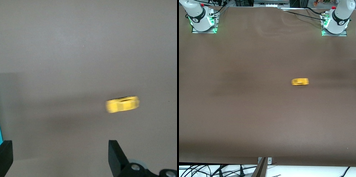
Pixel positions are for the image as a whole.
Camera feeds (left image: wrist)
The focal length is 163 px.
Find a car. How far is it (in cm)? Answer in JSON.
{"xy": [122, 104], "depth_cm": 57.0}
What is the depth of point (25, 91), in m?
0.59
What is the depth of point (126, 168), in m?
0.10
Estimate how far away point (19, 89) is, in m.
0.59
